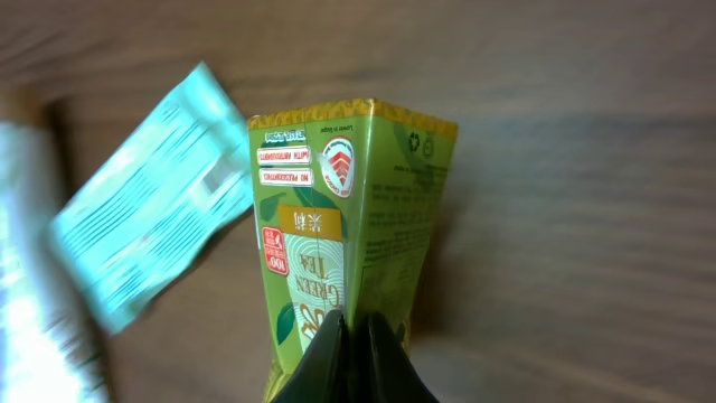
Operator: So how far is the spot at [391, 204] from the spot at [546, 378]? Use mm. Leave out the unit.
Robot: 132
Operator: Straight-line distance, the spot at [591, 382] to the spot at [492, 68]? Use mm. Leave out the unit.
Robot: 149
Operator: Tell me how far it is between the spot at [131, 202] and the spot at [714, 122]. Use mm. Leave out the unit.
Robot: 281
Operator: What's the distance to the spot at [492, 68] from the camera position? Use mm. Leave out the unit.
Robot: 174
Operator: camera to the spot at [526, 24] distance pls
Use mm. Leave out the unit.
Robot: 171
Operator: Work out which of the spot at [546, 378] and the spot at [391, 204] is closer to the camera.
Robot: spot at [391, 204]
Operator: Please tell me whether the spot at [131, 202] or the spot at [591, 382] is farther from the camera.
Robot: spot at [131, 202]
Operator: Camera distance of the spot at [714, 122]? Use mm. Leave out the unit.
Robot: 149
